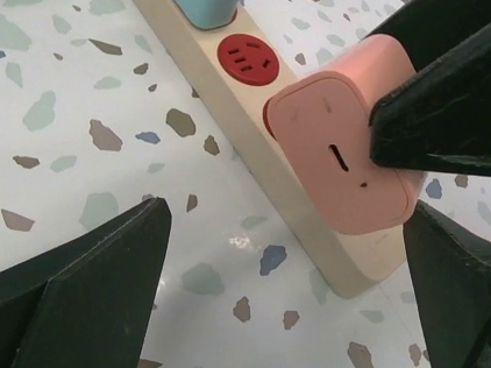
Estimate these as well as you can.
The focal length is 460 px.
Query: If a gradient fades the image to black at its bottom edge, which of the beige power strip or the pink square adapter would be dimmed more?
Result: The beige power strip
Query: If the photo is rotated 90 degrees clockwise, which ends up farther right: the beige power strip or the pink square adapter?
Result: The pink square adapter
Query: Gust hitting the beige power strip on its centre-facing side: would it move left or right in the photo?
Result: Right
